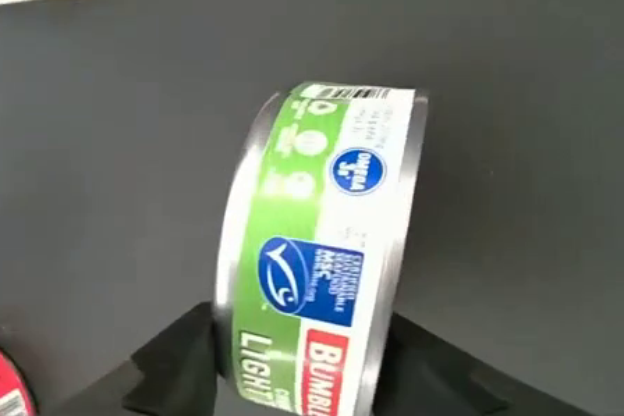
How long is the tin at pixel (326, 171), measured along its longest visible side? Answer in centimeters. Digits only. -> 6.9
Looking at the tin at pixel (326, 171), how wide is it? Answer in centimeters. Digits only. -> 3.3
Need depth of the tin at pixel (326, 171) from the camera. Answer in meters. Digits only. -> 0.081
